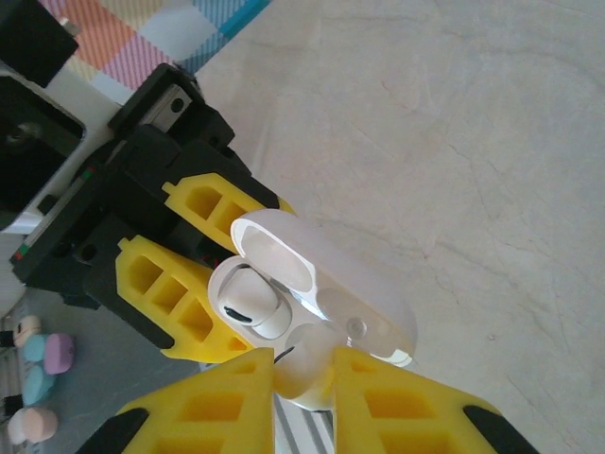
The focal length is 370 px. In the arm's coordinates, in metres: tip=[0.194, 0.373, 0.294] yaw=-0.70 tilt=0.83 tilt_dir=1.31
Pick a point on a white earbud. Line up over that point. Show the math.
White earbud: at (249, 300)
Spot straight below the gripper: (304, 368)
Offset right in the image ≈ -0.017 m
Offset up in the image ≈ 0.018 m
Image right, in the arm's axes = (cos(yaw), sin(yaw)) = (cos(-0.70), sin(-0.70)) = (0.765, -0.644)
Image up, in the arm's axes = (-sin(yaw), cos(yaw)) = (0.644, 0.765)
Move = offset right * image right + offset up * image up = -0.017 * (0.765, -0.644) + 0.018 * (0.644, 0.765) = (-0.001, 0.025) m
Goal = tip + move = (0.194, 0.373) + (-0.001, 0.025) = (0.193, 0.398) m
Length of the move = sqrt((-0.001)^2 + 0.025^2) = 0.025 m
Already lined up (within 0.02 m)? 0.025 >= 0.02, so no
